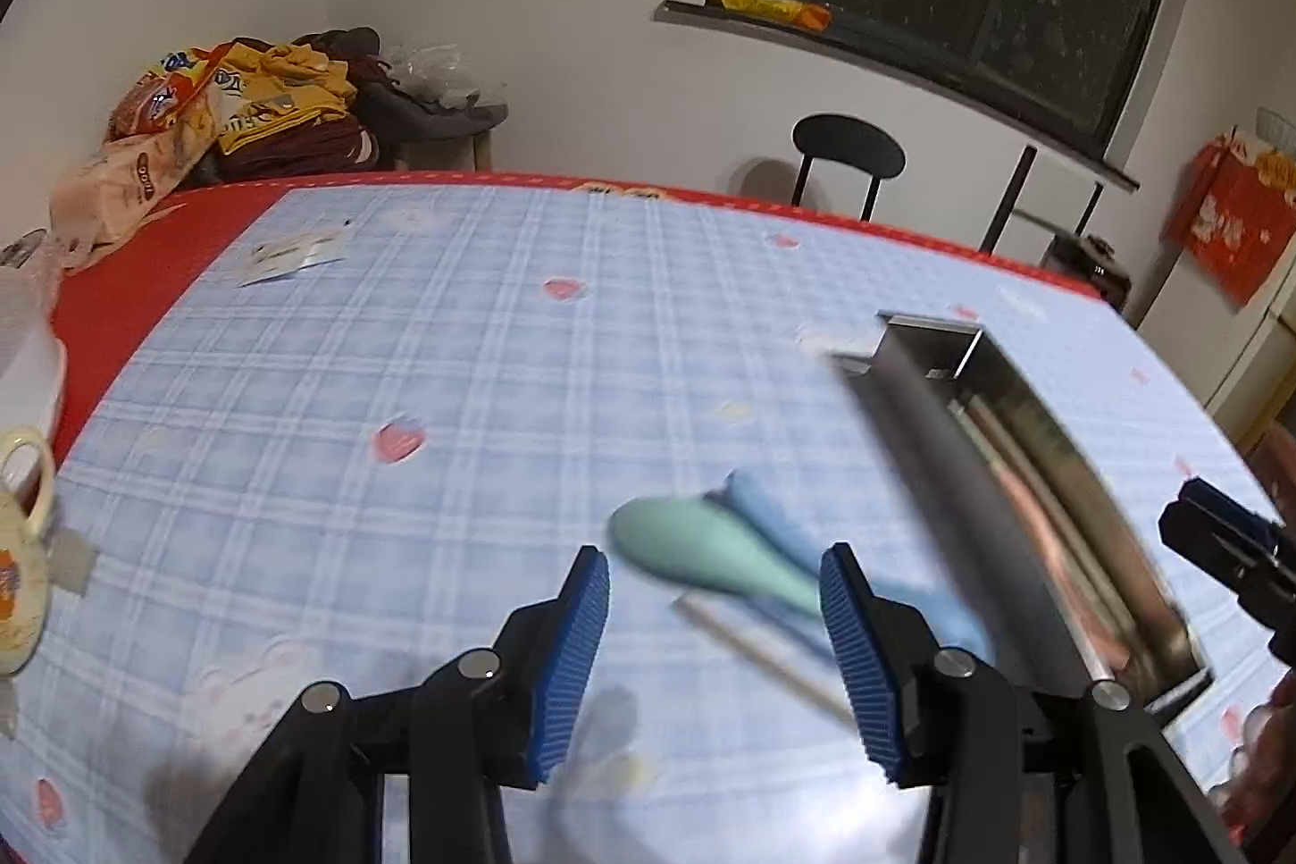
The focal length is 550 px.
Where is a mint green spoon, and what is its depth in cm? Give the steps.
Pixel: (677, 539)
Opposite edges: (609, 520), (798, 568)
Apparent size = √((798 − 609)² + (568 − 520)²) = 195 px
Actual size ≈ 8.0 cm
Distance from the camera = focal length × actual size / apparent size = 550 × 8.0 / 195 = 22.6 cm
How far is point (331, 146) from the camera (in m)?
0.534
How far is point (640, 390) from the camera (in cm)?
29.2
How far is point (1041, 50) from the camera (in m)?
1.144
